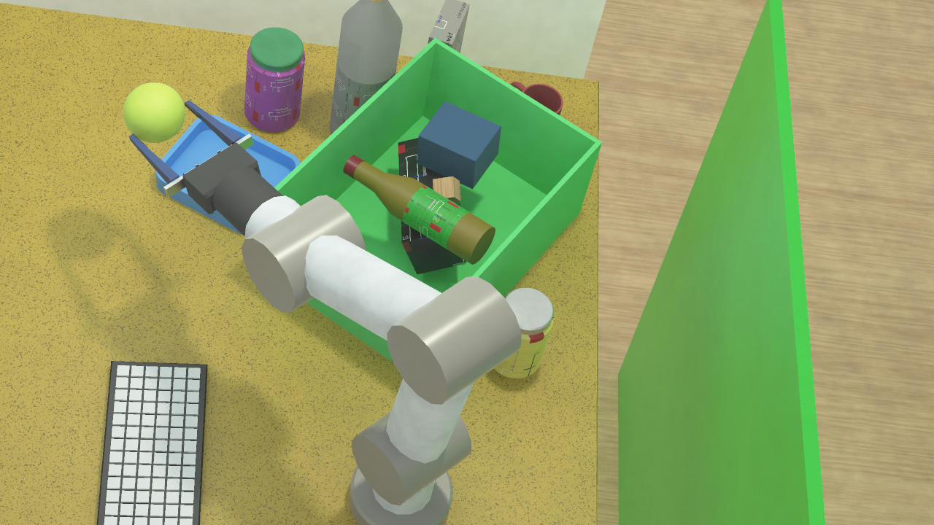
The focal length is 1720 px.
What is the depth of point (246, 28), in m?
2.977
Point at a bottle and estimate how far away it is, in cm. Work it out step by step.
Pixel: (425, 211)
Edges: (347, 162), (487, 248)
Size in pixels = √((487 − 347)² + (248 − 162)²) = 164 px
Real size ≈ 23.7 cm
Depth = focal length × real size ÷ size in pixels = 1720 × 23.7 ÷ 164 = 248.6 cm
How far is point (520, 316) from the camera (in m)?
2.331
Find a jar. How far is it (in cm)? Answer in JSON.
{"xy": [533, 330], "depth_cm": 232.4}
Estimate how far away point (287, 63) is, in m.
2.505
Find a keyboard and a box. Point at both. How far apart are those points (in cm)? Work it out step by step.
Keyboard: pixel (153, 444), depth ≈ 226.9 cm
Box: pixel (458, 144), depth ≈ 244.1 cm
Gap in the image plane ≈ 57.3 cm
Depth gap = 244.1 − 226.9 = 17.2 cm
Distance = √(gap in the image plane² + depth gap²) = √(57.3² + 17.2²) = 59.8 cm
